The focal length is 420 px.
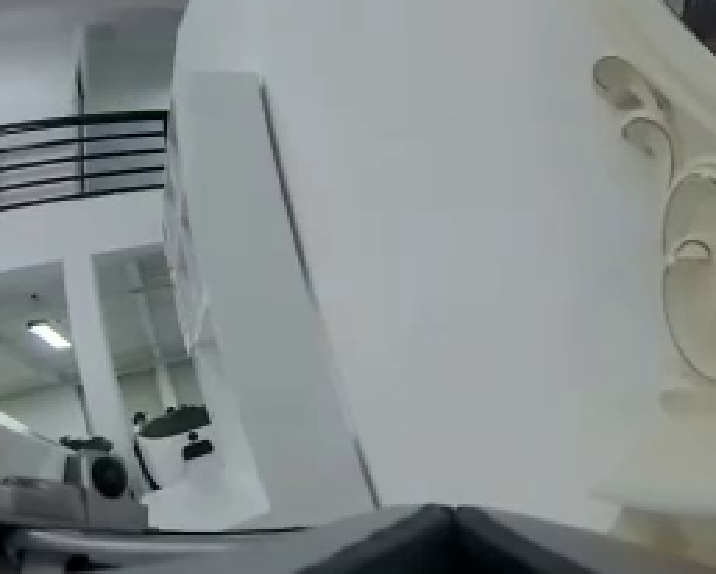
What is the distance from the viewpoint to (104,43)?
4063mm

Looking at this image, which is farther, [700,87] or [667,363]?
[667,363]

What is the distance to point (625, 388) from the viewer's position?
373 mm

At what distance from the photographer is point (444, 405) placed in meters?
0.666

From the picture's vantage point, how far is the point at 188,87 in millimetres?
1138

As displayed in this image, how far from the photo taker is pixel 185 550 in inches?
4.24

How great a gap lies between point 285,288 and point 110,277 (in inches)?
122.84

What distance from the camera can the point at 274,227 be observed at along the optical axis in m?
1.111

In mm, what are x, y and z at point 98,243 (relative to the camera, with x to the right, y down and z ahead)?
(-1943, -323, 3029)

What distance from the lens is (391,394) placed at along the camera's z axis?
82.0cm

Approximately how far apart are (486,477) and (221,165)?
0.978 meters

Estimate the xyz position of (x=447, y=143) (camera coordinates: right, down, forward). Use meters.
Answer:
(0.121, -0.205, 0.568)

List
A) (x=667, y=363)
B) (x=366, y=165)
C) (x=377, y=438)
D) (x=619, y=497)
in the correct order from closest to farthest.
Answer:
(x=619, y=497) → (x=667, y=363) → (x=366, y=165) → (x=377, y=438)

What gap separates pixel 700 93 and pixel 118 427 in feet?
10.556

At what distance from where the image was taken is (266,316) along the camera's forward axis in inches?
40.61

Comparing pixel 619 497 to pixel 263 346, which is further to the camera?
pixel 263 346

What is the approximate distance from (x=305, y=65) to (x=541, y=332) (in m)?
0.838

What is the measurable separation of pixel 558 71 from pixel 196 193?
0.914 m

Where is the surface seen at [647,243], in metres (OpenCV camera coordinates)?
(0.270, -0.044, 0.334)

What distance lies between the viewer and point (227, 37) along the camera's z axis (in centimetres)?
158.7

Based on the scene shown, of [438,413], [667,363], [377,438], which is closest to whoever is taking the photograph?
[667,363]

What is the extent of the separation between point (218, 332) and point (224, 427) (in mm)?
721

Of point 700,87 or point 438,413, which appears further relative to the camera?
point 438,413
